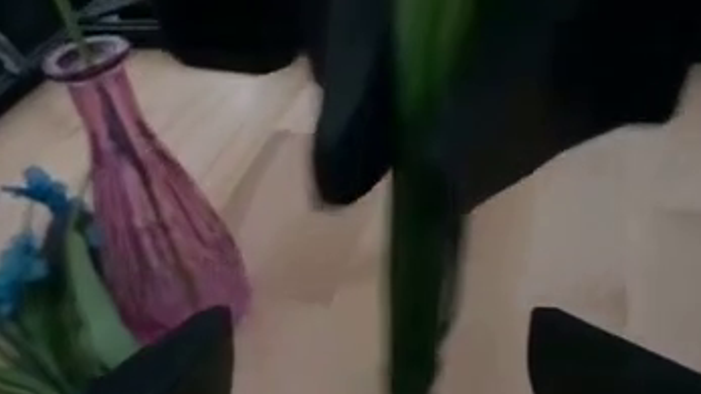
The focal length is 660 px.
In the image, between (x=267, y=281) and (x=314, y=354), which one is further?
(x=267, y=281)

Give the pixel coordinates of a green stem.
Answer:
(419,265)

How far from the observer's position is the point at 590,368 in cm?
8.6

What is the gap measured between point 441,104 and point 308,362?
0.233 meters

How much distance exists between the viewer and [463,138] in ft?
0.294

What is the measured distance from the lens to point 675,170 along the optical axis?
14.84 inches

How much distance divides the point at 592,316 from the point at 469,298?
0.057 metres

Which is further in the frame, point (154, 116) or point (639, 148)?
point (154, 116)

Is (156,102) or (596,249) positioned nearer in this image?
(596,249)

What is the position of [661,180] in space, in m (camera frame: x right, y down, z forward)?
(0.174, -0.009, 0.372)

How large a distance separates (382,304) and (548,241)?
9.5 centimetres

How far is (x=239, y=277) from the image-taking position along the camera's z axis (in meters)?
0.322

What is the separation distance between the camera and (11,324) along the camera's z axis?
32.4 centimetres

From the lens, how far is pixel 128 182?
0.278 meters

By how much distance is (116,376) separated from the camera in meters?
0.076

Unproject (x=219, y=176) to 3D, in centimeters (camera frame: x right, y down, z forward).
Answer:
(-8.7, -1.3, 42.9)

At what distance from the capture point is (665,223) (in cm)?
34.5

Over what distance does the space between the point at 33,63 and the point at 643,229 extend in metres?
0.503
